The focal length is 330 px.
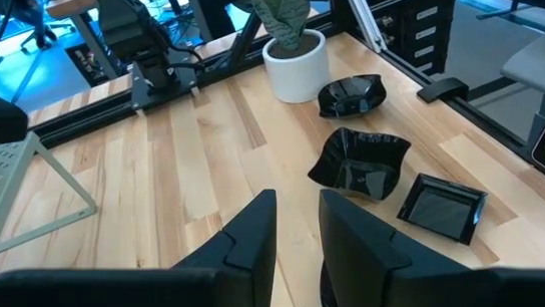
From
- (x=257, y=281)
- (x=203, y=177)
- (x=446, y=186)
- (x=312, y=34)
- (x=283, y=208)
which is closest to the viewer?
(x=257, y=281)

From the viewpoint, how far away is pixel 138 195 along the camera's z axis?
44.1 centimetres

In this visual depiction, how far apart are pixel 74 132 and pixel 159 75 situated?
0.626ft

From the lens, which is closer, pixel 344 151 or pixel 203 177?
pixel 344 151

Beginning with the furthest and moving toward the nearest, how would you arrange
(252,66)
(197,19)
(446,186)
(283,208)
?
(197,19) → (252,66) → (283,208) → (446,186)

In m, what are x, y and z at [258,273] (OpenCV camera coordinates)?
(-0.003, 0.023, 0.063)

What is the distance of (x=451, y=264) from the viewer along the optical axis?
61 mm

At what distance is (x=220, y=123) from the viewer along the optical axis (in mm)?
510

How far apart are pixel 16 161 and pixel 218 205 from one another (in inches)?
8.35

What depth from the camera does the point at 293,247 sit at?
331 millimetres

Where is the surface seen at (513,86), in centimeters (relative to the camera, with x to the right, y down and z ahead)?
(115.3, -31.9, 154.4)

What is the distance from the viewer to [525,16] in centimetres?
191.9

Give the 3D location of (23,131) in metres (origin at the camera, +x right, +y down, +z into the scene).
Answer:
(-0.190, -0.016, 0.243)

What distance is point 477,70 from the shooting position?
5.548 feet

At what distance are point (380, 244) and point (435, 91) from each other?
0.422m

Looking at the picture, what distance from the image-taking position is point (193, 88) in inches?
22.91

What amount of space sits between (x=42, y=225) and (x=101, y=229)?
0.340ft

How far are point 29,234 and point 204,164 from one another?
0.255 metres

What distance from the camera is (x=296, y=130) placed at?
45.6 cm

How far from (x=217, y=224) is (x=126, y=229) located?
0.402 feet

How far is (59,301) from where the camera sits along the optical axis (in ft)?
0.118

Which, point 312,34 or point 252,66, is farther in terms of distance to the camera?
point 252,66

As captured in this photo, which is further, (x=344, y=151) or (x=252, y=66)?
(x=252, y=66)
